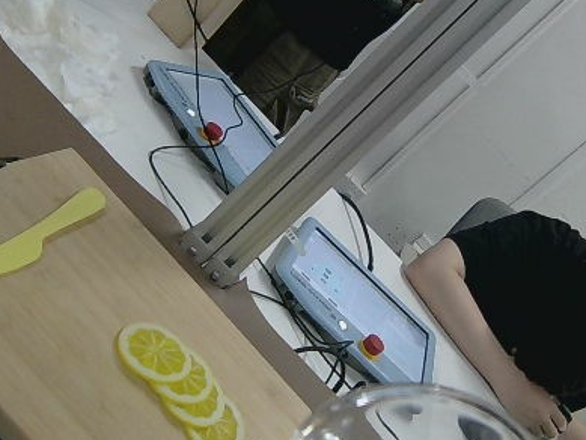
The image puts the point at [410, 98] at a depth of 590mm.
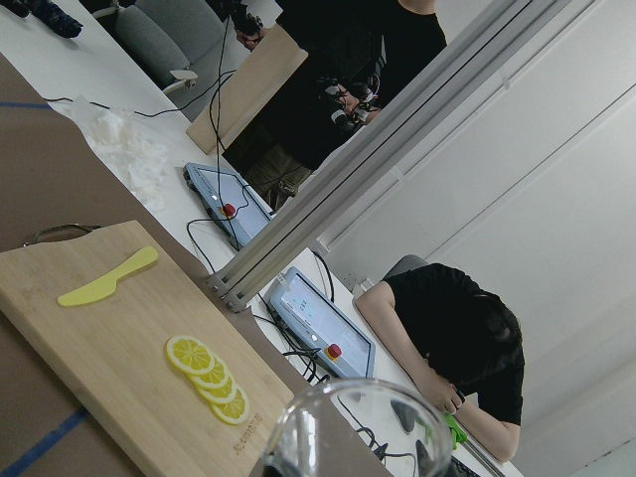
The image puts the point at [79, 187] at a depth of 625mm.
